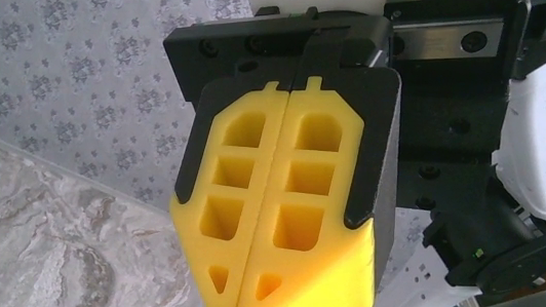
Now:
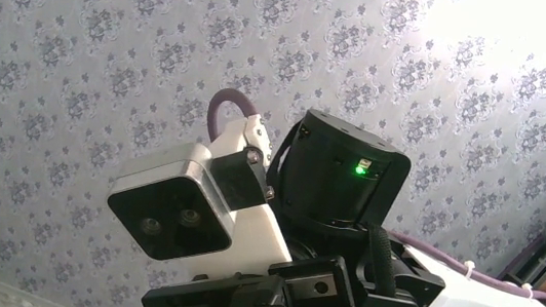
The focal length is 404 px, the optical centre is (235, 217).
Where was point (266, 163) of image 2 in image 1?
moved
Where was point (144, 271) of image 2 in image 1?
[152, 135]
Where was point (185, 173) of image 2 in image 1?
moved
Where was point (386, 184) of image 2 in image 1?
moved
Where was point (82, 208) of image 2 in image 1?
[83, 60]
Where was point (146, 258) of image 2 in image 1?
[154, 119]
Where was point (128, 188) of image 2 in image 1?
moved
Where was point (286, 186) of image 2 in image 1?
moved
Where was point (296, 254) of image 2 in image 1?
moved
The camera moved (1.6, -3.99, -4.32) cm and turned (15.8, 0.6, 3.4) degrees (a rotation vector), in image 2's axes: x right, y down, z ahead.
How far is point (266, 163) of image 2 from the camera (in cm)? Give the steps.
Same point in image 1: it moved, so can't triangulate
Depth ≈ 17.7 cm
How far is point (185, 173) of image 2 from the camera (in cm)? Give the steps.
Same point in image 1: it moved, so can't triangulate
Depth ≈ 14.7 cm
